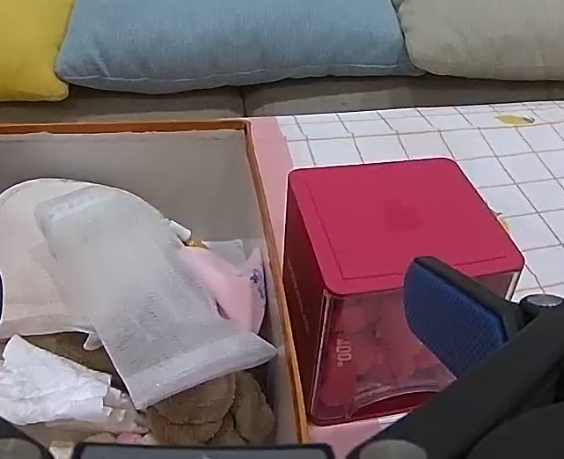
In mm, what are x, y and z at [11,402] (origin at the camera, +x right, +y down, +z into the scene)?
(-137, 95, 317)

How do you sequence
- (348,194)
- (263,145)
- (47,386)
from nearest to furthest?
(47,386) → (348,194) → (263,145)

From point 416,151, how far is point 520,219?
0.458 ft

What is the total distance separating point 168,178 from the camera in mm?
497

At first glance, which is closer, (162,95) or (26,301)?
(26,301)

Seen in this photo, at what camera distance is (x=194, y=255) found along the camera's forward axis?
1.327 ft

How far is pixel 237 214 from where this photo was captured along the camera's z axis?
524 millimetres

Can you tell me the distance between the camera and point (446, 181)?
1.387 feet

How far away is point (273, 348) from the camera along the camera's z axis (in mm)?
349

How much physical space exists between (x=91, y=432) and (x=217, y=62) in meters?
0.495

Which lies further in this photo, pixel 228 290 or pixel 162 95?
pixel 162 95

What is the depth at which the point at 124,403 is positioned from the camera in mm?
332

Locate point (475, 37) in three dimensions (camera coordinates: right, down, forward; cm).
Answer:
(23.9, -22.3, 74.9)

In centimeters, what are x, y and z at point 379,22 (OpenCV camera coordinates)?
(12.3, -24.8, 77.0)

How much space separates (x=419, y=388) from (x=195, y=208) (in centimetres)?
22.5

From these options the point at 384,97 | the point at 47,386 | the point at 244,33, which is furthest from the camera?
the point at 384,97

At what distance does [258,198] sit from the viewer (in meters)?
0.411

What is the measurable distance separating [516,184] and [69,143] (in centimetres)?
42.8

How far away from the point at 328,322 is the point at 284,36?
469 mm

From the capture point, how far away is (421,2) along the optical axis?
2.573 feet

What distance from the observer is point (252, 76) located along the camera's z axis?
0.758m

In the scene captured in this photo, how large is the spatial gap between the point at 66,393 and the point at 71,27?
52.7 centimetres

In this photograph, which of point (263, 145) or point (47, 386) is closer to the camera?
point (47, 386)
